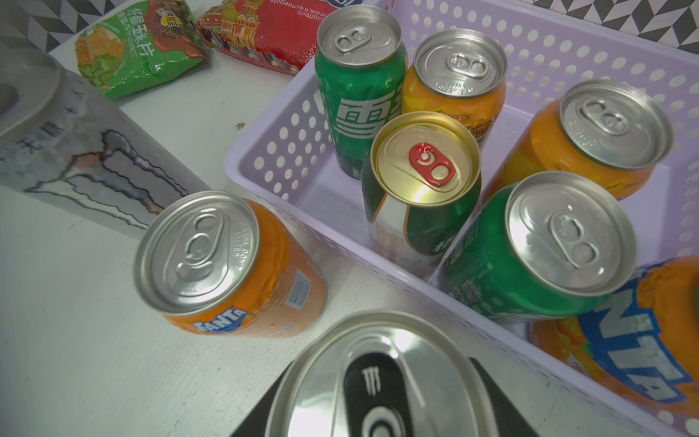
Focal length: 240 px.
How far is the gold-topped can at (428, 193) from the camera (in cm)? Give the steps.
True span ≈ 5.8 cm
Opposite edges: (367, 158), (467, 216)
Span in pixels = √((467 - 367)² + (216 - 158)²) = 116 px
Depth = focal length · true span / span in pixels = 240 · 5.8 / 116 = 12.0 cm
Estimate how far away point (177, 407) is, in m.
0.18
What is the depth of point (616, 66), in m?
0.21
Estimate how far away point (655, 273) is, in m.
0.11
